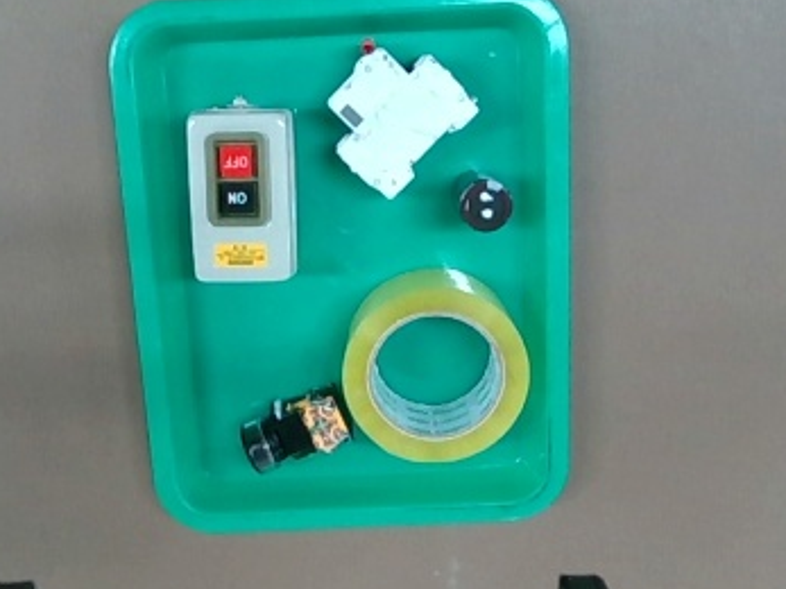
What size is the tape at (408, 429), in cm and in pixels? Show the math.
True size ≈ 11.5 cm
Opposite edges: (436, 270), (436, 461)
Size in pixels = 461 − 270 = 191 px
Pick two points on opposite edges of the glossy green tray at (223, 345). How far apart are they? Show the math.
True size ≈ 26.1 cm
Opposite edges: (132, 268), (569, 248)
Size in pixels = √((569 − 132)² + (268 − 248)²) = 437 px
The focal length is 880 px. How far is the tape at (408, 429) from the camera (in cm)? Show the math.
Depth = focal length × true size ÷ size in pixels = 880 × 11.5 ÷ 191 = 53.0 cm
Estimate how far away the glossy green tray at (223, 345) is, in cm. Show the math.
Depth = focal length × true size ÷ size in pixels = 880 × 26.1 ÷ 437 = 52.6 cm
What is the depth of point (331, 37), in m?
0.521
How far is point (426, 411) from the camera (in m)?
0.566
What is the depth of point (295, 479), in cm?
58.1
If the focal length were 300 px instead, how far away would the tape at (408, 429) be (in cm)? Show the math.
Depth = focal length × true size ÷ size in pixels = 300 × 11.5 ÷ 191 = 18.1 cm
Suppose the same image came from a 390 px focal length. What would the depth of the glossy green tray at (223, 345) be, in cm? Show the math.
Depth = focal length × true size ÷ size in pixels = 390 × 26.1 ÷ 437 = 23.3 cm
